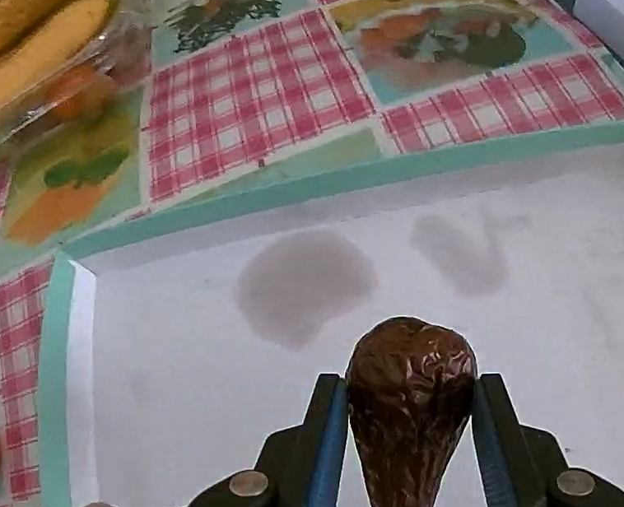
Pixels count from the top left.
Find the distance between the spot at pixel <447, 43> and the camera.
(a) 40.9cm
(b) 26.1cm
b
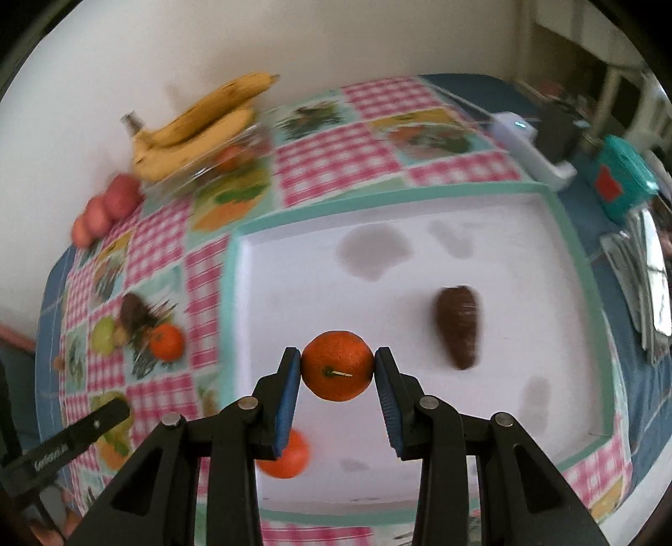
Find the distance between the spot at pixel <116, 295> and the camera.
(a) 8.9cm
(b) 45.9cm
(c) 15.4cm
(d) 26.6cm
d
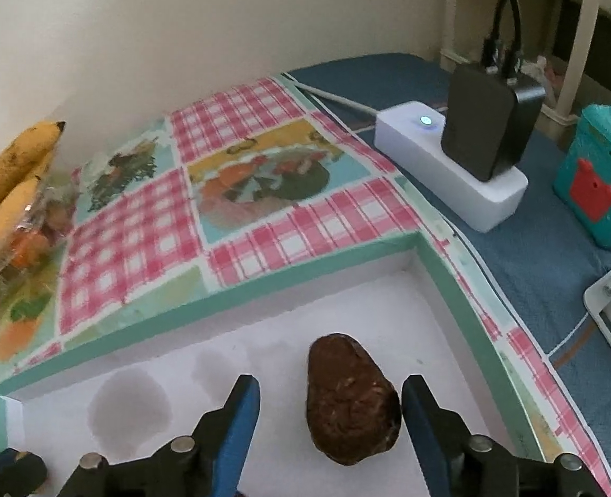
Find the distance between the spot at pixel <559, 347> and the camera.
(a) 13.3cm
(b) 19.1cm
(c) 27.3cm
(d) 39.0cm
a
